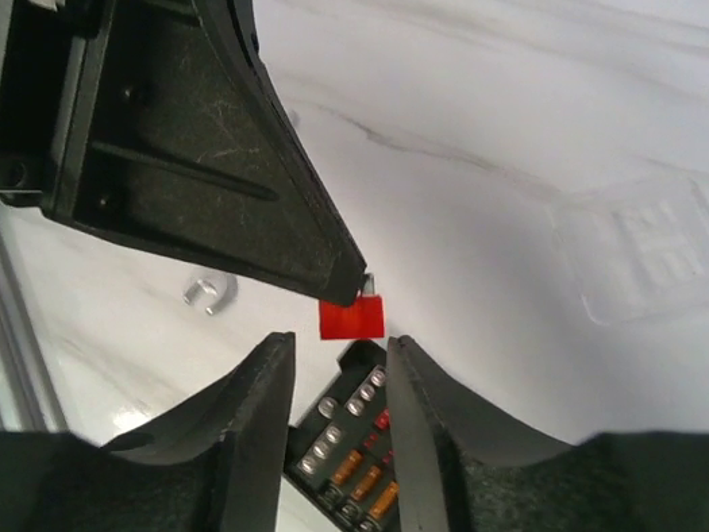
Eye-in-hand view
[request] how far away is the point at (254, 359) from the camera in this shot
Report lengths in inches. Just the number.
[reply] 4.7
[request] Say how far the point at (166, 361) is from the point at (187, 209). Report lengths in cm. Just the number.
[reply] 22.3
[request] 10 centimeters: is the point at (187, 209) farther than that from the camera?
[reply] yep
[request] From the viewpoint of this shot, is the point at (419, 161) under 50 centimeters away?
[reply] yep
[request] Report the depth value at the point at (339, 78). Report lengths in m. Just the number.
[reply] 0.424
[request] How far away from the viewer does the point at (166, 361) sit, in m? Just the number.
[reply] 0.341
